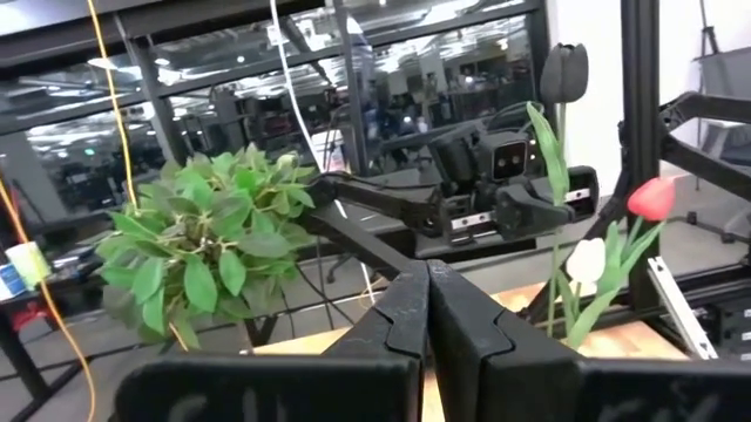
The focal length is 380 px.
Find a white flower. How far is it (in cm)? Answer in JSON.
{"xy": [584, 264], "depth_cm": 38.3}
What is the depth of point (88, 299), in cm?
336.1
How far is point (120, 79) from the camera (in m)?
3.229
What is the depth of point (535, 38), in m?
3.319
